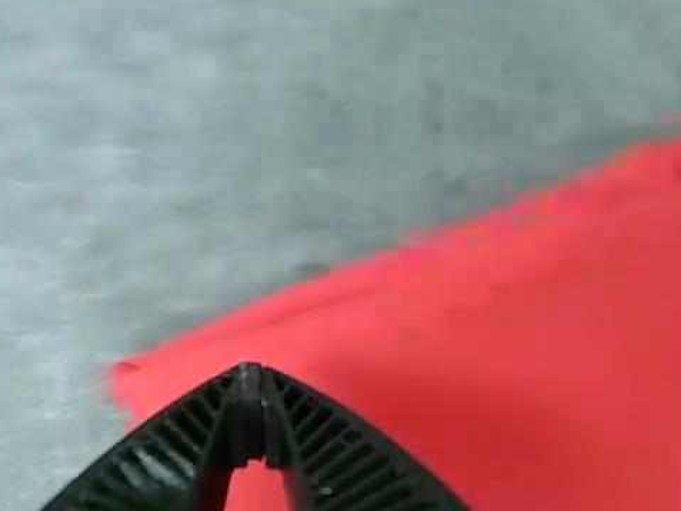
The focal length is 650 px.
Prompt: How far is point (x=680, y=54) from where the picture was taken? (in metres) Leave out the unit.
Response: 0.169

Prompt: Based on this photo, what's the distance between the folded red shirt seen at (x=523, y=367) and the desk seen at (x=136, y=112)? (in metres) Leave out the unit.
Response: 0.115

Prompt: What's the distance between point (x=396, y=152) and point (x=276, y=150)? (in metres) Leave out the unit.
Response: 0.030

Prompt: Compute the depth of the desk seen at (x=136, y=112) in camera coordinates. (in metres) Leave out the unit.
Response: 0.157

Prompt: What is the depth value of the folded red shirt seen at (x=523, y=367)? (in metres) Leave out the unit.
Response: 0.166

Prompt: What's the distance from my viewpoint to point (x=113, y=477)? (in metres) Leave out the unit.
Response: 0.091

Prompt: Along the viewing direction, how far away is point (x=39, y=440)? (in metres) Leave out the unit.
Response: 0.164

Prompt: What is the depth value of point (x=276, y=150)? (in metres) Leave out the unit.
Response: 0.162

